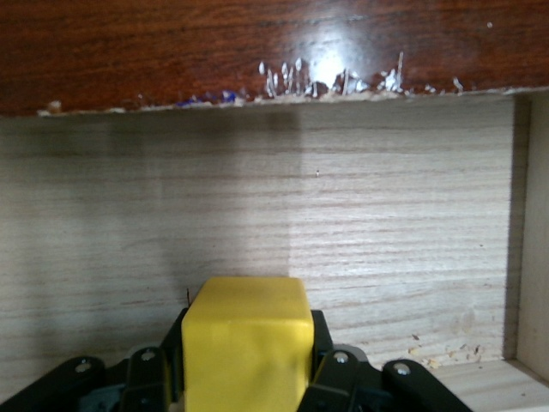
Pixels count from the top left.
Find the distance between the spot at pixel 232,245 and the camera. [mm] approximately 180 mm
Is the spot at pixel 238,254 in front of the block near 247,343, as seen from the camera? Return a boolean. false
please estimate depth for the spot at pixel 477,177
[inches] approximately 7.4 in
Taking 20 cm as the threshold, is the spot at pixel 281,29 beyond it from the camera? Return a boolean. false
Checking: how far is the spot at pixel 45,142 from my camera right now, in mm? approximately 164 mm
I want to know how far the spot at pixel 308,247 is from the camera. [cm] approximately 18.4 cm
